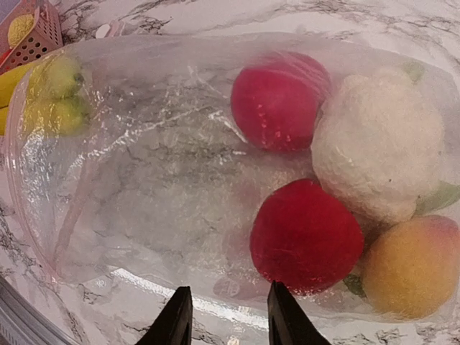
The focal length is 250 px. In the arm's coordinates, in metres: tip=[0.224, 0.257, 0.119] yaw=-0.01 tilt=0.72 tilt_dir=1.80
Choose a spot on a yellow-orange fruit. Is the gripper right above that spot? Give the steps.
Yellow-orange fruit: pixel (413, 261)
Spot straight below the gripper: (254, 260)
Offset right in the picture ≈ 0.104 m
Offset up in the picture ≈ -0.001 m
Picture right, in the arm's axes = (cos(yaw), sin(yaw)) = (cos(-0.01), sin(-0.01)) = (1.000, -0.010)
Picture up, in the arm's axes = (-sin(yaw), cos(yaw)) = (0.010, 1.000)
Move = offset right * picture right + offset up * picture up = 0.104 * (1.000, -0.010) + (-0.001) * (0.010, 1.000) = (0.104, -0.002) m
Target = tip + move = (0.224, 0.257) + (0.104, -0.002) = (0.328, 0.255) m
Length of the move = sqrt(0.104^2 + (-0.002)^2) = 0.104 m
Lined up (within 0.02 m)? 0.104 >= 0.02, so no
